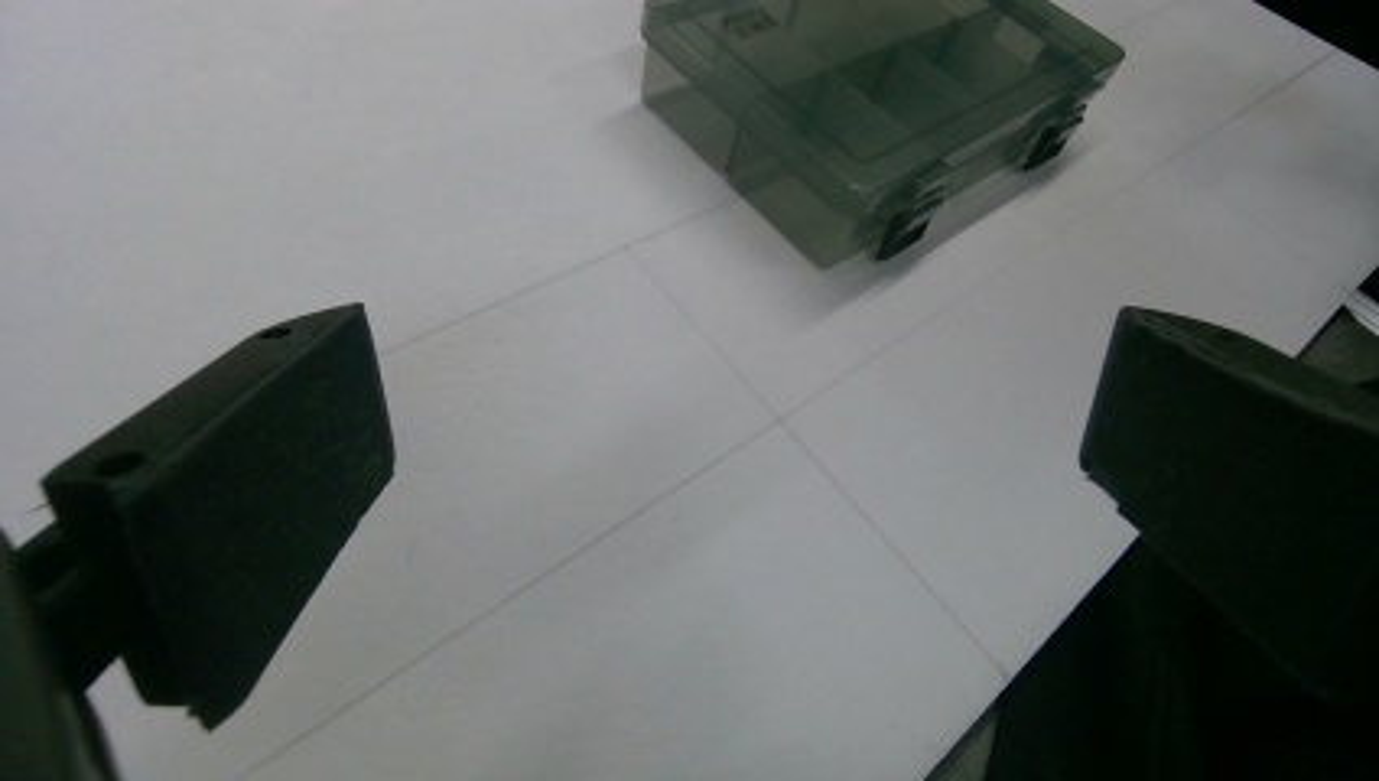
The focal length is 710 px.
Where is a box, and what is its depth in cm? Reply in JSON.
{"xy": [853, 105], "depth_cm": 28.3}
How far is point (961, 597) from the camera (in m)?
0.23
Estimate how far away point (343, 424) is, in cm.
8.2
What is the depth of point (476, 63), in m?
0.32
